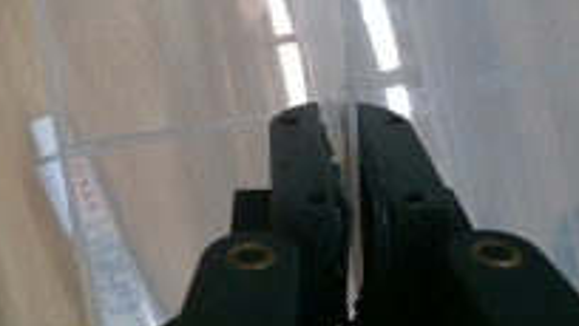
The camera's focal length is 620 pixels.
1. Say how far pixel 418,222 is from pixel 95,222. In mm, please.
Looks like 219 mm.
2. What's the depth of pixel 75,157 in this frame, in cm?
I'd say 27 cm.
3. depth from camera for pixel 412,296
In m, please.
The camera is 0.08 m from pixel 412,296.
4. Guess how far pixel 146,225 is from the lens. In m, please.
Depth: 0.28 m.
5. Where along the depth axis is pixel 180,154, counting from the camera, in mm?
About 288 mm from the camera.
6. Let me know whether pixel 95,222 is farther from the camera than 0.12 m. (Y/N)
Y
